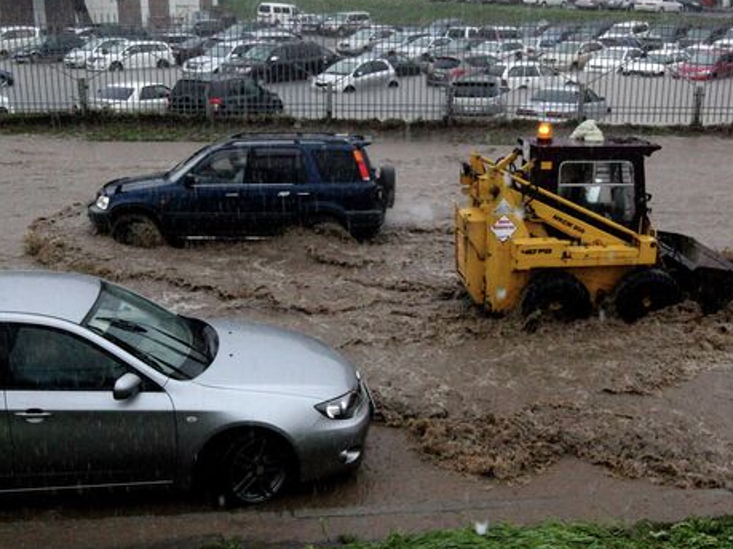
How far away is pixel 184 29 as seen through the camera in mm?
24292

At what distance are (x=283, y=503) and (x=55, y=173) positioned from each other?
12.9 meters

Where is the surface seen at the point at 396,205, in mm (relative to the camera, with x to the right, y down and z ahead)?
(484, -1124, 15775)

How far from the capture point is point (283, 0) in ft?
225

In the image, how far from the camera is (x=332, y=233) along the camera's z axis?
42.0 ft

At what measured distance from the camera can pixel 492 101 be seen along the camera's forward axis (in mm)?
22966

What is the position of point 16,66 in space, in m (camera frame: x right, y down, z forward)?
(-8.33, -4.97, 22.67)

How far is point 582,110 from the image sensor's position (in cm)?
2311

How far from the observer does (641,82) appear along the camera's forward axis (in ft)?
78.7

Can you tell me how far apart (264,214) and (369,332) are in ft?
10.3

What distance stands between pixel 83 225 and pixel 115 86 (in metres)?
10.0

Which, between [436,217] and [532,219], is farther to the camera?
[436,217]

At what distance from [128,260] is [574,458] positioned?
677 centimetres

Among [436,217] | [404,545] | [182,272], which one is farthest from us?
[436,217]

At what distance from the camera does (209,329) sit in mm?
7297

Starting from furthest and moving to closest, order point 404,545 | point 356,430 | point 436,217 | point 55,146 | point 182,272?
point 55,146
point 436,217
point 182,272
point 356,430
point 404,545

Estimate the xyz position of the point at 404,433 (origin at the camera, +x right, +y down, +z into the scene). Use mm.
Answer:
(305, 1277, 7783)

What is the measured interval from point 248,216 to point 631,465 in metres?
6.75

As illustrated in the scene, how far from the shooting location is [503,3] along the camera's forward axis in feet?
208

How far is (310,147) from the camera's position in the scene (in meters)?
12.6

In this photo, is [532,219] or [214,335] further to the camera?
[532,219]

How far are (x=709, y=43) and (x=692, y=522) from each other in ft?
81.6

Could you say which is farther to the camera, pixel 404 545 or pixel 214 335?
pixel 214 335
